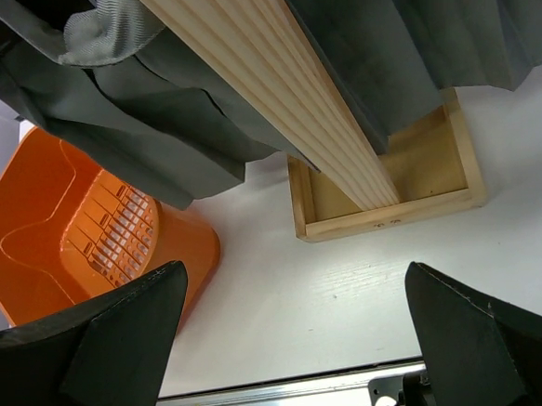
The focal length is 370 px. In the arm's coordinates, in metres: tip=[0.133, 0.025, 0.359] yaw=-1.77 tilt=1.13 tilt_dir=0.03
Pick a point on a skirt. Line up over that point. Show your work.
Skirt: at (186, 135)
Spot straight below the gripper: (411, 287)
Gap right in the picture: about -0.144 m
Gap up in the picture: about 0.122 m
Picture right, in the arm's axes = (cos(yaw), sin(yaw)) = (cos(-1.77), sin(-1.77)) = (-0.198, -0.980)
Picture up, in the arm's axes = (-sin(yaw), cos(yaw)) = (0.980, -0.198)
Move = gap right * picture right + gap up * picture up = -0.144 * (-0.198, -0.980) + 0.122 * (0.980, -0.198) = (0.148, 0.117) m
New position = tip + move = (0.133, 0.025) + (0.148, 0.117) = (0.281, 0.142) m
Distance to move = sqrt(0.148^2 + 0.117^2) = 0.189 m
Lined up to begin with (within 0.02 m)? 0.189 >= 0.02, so no
